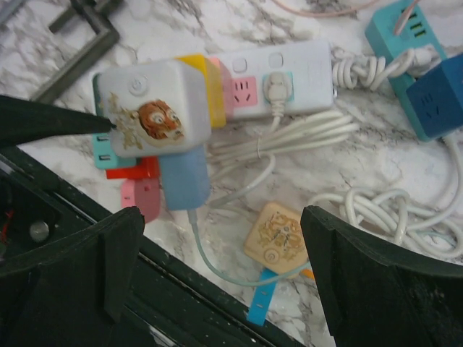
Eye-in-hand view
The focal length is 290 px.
To guard the teal power strip located at (x=417, y=34) against a sideways collision with the long white power strip located at (x=304, y=61), on which side of the teal power strip located at (x=417, y=34) should a bumper go, left or right? -> left
Scanning the picture right to left like Arabic text, which would you reach first, the teal power strip located at (x=417, y=34) or the pink outlet located at (x=244, y=87)? -> the teal power strip
Rotate this image 180 degrees: would the pink outlet located at (x=244, y=87) then appear lower than the teal power strip located at (x=417, y=34)? -> no
Measuring in pixels up from the bottom edge of the photo, is the pink outlet located at (x=244, y=87) at a lesser height than the teal power strip located at (x=417, y=34)? -> yes
